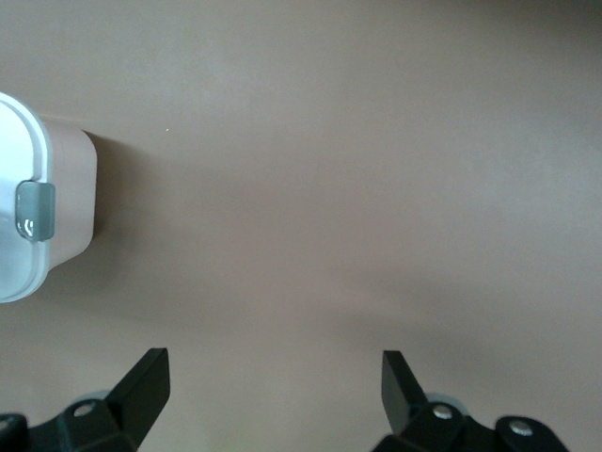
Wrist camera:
To get the tool pointing straight at the lid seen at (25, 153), which way do I go and by how much, in inches? Answer in JSON. Count right and down as positive.
=> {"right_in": -11.1, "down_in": -4.4}
In gripper-forward terms, how far away is the lid from the tips, in inches? Answer in JSON.
=> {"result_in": 9.3}
